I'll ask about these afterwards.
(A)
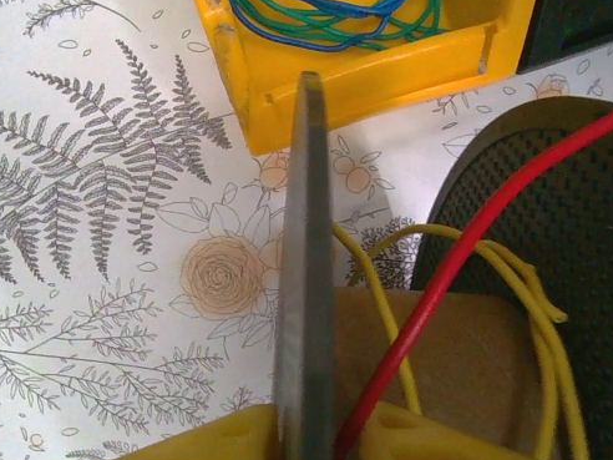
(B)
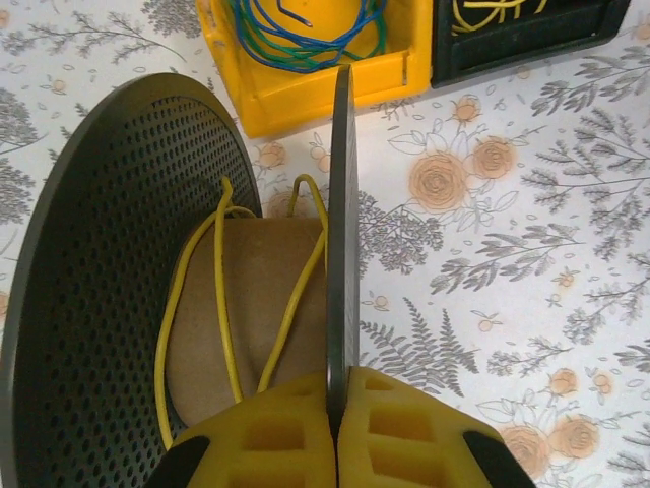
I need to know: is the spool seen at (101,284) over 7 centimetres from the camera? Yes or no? Yes
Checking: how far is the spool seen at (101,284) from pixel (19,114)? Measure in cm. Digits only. 25.3
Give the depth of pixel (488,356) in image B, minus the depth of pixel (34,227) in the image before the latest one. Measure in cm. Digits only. 4.2
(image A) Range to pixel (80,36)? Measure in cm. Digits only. 22.8
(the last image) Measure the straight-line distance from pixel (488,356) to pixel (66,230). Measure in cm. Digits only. 25.9
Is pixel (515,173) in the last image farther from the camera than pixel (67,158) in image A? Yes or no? Yes
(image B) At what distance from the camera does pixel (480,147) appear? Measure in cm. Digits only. 27.5
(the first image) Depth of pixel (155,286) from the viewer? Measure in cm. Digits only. 23.3
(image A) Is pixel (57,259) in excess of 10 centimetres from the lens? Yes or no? Yes
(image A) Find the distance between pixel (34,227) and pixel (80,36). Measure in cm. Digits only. 9.2
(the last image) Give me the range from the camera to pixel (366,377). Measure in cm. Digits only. 8.5
